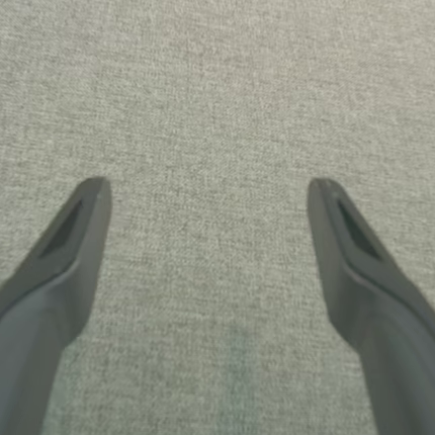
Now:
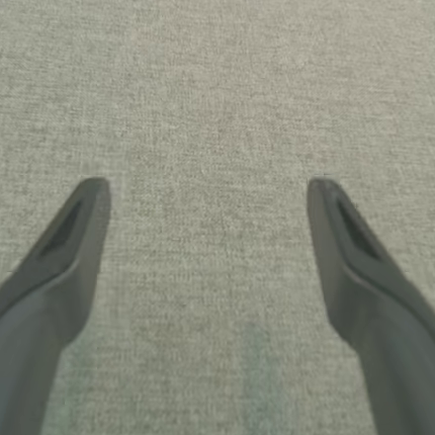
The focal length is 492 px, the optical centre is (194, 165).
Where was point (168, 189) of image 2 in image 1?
[146, 18]
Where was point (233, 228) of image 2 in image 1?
[195, 49]
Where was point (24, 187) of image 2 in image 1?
[30, 2]
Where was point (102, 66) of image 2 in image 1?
out of view
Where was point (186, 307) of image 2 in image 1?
[151, 93]
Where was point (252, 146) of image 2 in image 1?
out of view
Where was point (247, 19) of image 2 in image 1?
out of view
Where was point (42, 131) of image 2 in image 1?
out of view
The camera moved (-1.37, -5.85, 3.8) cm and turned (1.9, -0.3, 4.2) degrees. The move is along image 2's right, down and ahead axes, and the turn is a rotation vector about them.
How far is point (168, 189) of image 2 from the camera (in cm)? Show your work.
Match in image 1: (146, 18)
Lens distortion: small
Without the rotation = (146, 18) rotated by (-1.9, 0.3, -4.2) degrees = (139, 39)
Disparity in y = 39 − 189 = -150 px
Pixels from centre = 39 − 165 = -126 px
Depth = (focal length × move down − pixels from centre × move ahead) / disparity = (492 × (-5.85) − (-126) × 3.8) / (-150) = (-2878.2 − (-478.8)) / (-150) = -2399.4 / (-150) = 16.0 cm
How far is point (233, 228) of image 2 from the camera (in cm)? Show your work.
Match in image 1: (195, 49)
Lens distortion: small
Without the rotation = (195, 49) rotated by (-1.9, 0.3, -4.2) degrees = (190, 66)
Disparity in y = 66 − 228 = -162 px
Pixels from centre = 66 − 165 = -99 px
Depth = (focal length × move down − pixels from centre × move ahead) / disparity = (492 × (-5.85) − (-99) × 3.8) / (-162) = (-2878.2 − (-376.2)) / (-162) = -2502 / (-162) = 15.4 cm
